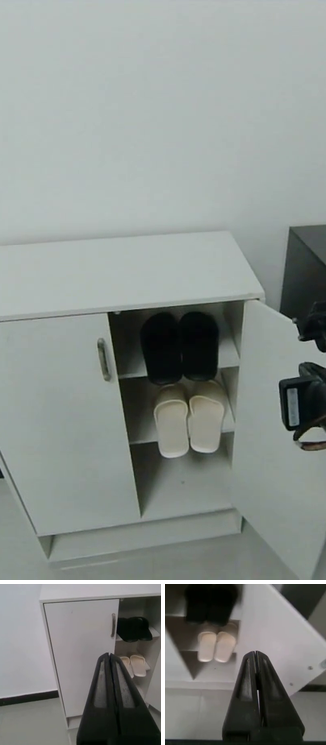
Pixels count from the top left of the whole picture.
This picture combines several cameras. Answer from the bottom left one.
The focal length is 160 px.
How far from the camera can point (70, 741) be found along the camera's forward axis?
92.4cm

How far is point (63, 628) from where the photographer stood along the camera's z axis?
54.0cm

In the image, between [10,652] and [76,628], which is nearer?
[76,628]

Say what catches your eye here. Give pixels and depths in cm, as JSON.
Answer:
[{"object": "cabinet", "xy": [82, 639], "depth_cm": 57.7}]

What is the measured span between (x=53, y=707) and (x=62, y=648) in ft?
2.069

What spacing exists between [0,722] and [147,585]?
3.589 feet

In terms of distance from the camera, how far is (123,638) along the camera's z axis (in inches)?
26.35

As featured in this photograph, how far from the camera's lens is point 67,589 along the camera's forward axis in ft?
1.807

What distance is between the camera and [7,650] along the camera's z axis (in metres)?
0.882

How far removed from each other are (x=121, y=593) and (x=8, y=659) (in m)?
0.693

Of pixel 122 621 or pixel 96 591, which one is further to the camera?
pixel 122 621

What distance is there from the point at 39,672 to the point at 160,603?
752mm

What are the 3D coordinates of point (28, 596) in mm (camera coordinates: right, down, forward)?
(-225, -298, 729)

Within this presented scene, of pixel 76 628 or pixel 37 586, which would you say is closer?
pixel 76 628

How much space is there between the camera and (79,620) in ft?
1.742

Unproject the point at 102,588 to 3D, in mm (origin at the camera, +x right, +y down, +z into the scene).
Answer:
(78, -266, 555)

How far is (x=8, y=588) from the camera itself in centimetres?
70.1

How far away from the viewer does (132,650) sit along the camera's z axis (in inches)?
38.93
